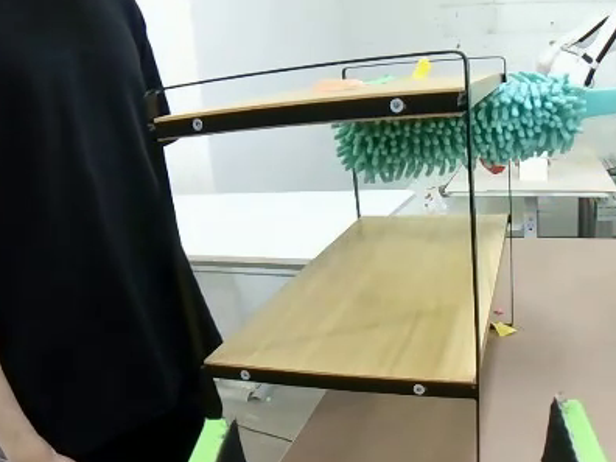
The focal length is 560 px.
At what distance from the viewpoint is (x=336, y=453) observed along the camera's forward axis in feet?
1.715

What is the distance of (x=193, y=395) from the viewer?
75.2 centimetres

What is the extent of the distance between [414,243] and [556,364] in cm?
23.1

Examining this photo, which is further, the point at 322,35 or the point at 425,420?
the point at 322,35

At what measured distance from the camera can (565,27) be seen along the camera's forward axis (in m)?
3.098

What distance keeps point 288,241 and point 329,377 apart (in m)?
0.891

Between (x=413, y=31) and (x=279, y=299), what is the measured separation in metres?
3.306

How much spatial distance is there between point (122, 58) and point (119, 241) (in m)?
0.233

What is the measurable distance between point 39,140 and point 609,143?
129.21 inches

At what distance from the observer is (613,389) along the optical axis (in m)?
0.544

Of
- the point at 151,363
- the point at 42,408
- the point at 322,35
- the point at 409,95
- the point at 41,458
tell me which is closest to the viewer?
the point at 409,95

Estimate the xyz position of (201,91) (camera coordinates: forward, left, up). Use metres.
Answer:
(2.008, 0.396, 0.515)

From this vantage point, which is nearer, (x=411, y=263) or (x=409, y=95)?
(x=409, y=95)

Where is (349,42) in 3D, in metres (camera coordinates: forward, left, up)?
(3.609, -0.261, 1.257)

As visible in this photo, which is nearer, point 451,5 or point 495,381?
point 495,381

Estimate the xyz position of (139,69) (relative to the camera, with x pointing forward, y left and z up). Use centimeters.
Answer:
(71.1, 22.7, 21.6)

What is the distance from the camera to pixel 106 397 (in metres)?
0.622

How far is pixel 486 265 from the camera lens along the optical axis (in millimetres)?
516

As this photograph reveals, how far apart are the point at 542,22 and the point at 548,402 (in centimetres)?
322.7

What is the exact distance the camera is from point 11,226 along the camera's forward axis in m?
0.543

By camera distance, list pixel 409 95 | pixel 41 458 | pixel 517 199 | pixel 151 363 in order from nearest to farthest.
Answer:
pixel 409 95 → pixel 41 458 → pixel 151 363 → pixel 517 199

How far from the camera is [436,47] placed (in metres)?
3.425

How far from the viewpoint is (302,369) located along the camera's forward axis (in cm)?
37.8
